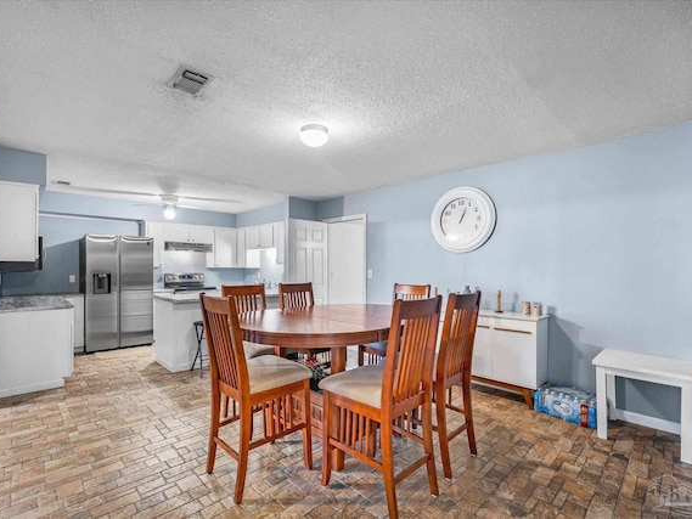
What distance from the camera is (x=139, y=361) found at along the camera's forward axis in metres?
4.45

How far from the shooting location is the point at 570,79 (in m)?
2.12

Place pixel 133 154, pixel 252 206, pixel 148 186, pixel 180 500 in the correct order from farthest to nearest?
pixel 252 206, pixel 148 186, pixel 133 154, pixel 180 500

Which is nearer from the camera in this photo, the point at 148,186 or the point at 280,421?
the point at 280,421

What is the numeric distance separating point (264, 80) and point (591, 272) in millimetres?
3048

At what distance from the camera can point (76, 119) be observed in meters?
2.60

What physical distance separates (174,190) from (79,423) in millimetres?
3234

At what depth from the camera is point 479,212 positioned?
3914 millimetres

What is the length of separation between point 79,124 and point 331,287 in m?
4.03

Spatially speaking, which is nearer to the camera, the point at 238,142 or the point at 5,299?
the point at 238,142

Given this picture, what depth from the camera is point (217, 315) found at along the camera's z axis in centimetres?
189

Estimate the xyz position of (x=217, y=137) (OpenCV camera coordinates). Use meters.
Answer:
(-1.09, -1.02, 3.00)

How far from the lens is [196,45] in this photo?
5.67 ft

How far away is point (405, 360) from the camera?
1.80m

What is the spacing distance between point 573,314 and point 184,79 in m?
3.55

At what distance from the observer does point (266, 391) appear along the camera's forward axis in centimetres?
191

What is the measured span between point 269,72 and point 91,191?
4457 millimetres

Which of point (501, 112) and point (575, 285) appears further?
point (575, 285)

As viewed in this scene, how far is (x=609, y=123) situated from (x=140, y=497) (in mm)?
3865

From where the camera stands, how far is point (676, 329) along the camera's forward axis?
2810 mm

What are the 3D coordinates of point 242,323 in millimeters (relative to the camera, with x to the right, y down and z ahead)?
(-628, 389, 2162)

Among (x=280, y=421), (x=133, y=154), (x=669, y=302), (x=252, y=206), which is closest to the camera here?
(x=280, y=421)

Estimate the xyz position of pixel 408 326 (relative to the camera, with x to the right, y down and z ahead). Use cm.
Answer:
(29, 32, 175)
